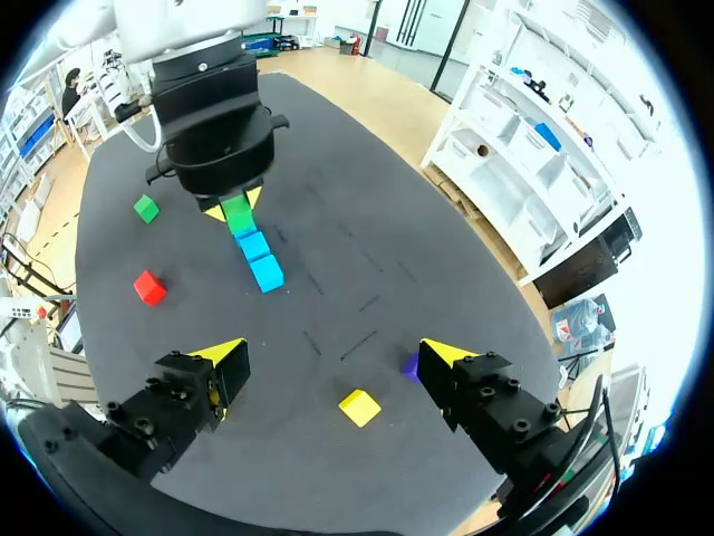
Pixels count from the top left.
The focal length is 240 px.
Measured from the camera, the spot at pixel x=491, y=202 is one hundred twenty-nine centimetres away.
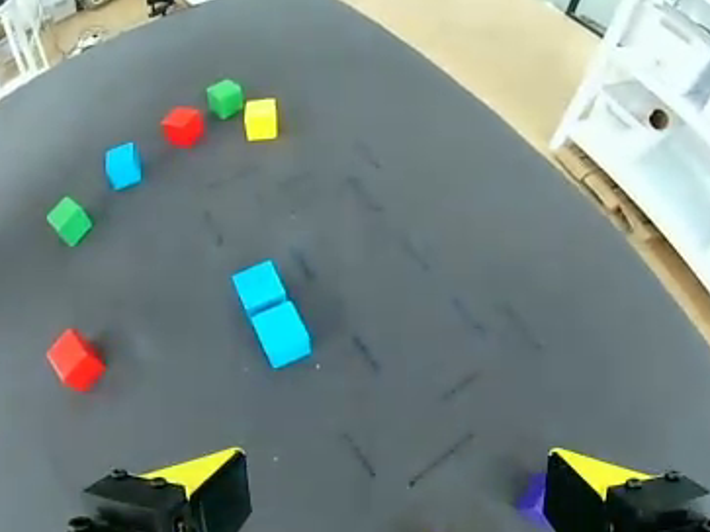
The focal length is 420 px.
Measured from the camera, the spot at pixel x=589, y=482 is seven centimetres away.
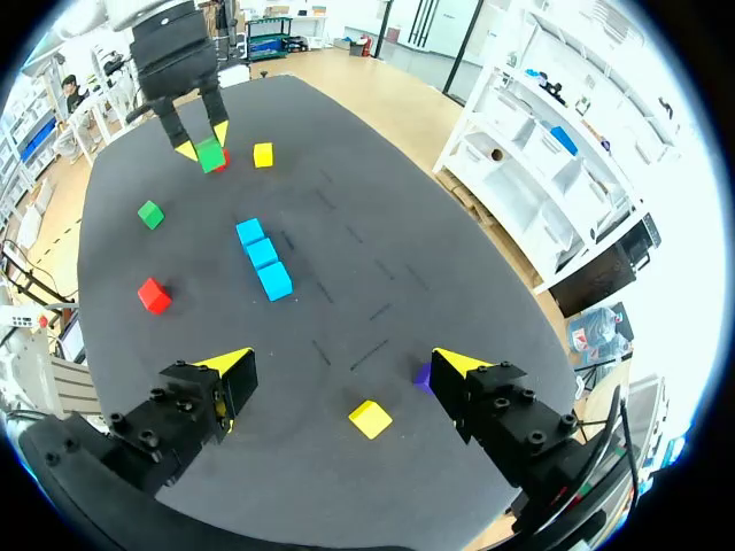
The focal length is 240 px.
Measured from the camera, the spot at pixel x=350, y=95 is one hundred ninety-nine centimetres away.
